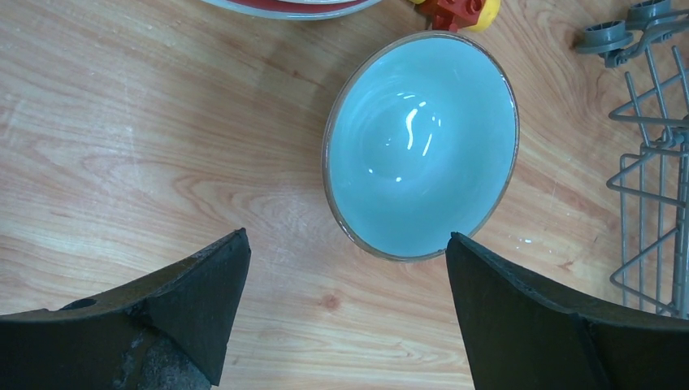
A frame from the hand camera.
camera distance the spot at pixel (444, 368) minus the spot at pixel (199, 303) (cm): 22.9
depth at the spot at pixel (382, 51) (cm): 15.5
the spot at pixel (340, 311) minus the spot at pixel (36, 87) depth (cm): 10.2
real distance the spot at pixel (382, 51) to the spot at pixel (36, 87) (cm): 15.9
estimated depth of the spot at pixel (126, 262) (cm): 19.5
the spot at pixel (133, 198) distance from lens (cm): 18.8
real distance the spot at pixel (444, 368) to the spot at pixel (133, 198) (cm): 29.6
